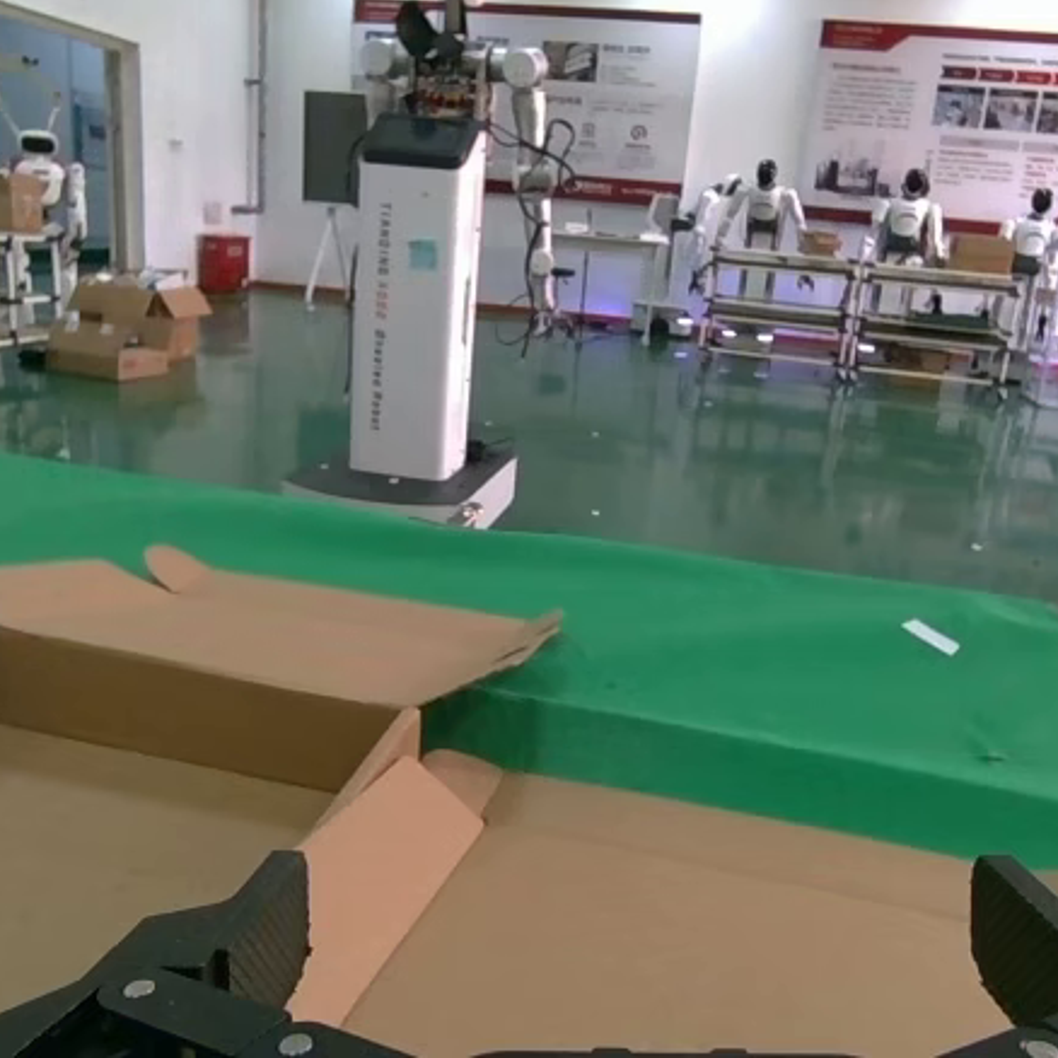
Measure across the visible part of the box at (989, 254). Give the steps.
True size ~ 35.2 cm
Opposite edges: (952, 250), (1012, 258)
Apparent size = sqrt((1012 - 952)**2 + (258 - 250)**2) = 61 px
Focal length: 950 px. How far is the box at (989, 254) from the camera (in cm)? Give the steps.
Distance = focal length * true size / apparent size = 950 * 35.2 / 61 = 548.2 cm
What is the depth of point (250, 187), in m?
7.041
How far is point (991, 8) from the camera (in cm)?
583.6
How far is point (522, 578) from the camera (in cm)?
73.4
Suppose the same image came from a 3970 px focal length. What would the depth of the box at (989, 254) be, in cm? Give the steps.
Distance = focal length * true size / apparent size = 3970 * 35.2 / 61 = 2290.9 cm
